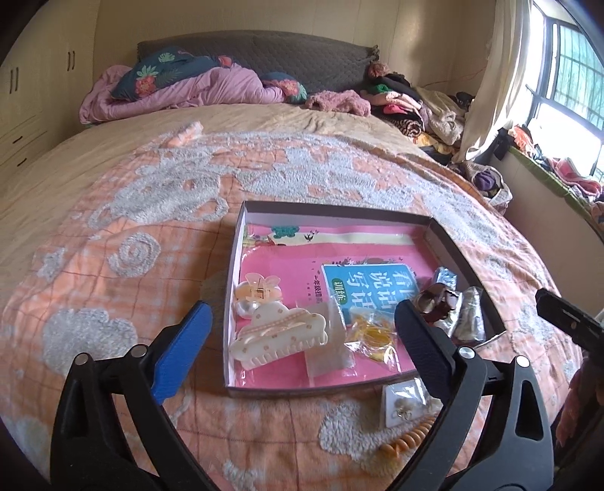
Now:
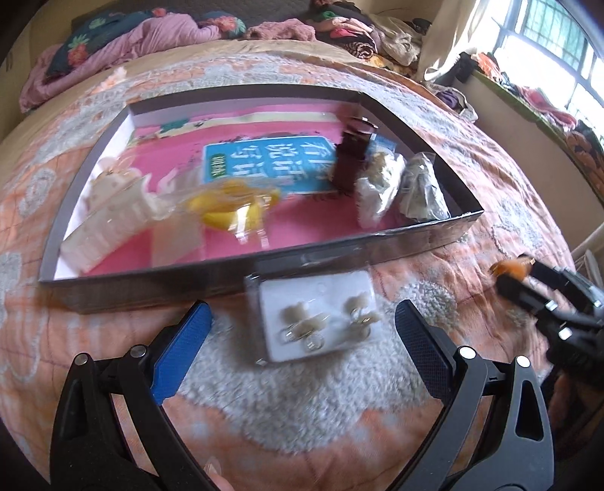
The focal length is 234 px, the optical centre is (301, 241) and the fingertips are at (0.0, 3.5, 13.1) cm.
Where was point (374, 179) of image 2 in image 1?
[446, 319]
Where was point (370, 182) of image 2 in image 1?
[443, 321]
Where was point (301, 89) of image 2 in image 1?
[388, 215]
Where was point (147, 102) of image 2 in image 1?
[260, 204]
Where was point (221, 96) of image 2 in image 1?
[327, 214]
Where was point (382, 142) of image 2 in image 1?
[447, 275]
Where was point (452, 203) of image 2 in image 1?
[488, 325]
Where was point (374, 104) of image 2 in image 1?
[439, 230]
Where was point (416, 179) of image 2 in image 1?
[468, 312]
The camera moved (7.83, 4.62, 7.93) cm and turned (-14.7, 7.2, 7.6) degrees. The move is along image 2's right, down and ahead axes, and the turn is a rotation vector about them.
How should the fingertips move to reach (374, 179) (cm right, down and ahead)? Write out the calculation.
Match in image 1: (446, 319)
Lens distortion: too large to triangulate
Estimated depth ≈ 14.3 cm
Right of the camera ≈ 4.8 cm
Down from the camera ≈ -4.0 cm
Offset = (right, down, depth) - fingertips = (4.8, -4.0, 14.3) - (0.0, 3.5, 13.1) = (4.8, -7.5, 1.2) cm
Would the fingertips close on that exact spot? no
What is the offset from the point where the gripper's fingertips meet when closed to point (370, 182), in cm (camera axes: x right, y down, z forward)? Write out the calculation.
Match in image 1: (443, 321)
Lens distortion: too large to triangulate
Estimated depth ≈ 14.3 cm
Right of the camera ≈ 4.5 cm
Down from the camera ≈ -3.8 cm
Offset = (right, down, depth) - fingertips = (4.5, -3.8, 14.3) - (0.0, 3.5, 13.1) = (4.5, -7.3, 1.2) cm
Would the fingertips close on that exact spot? no
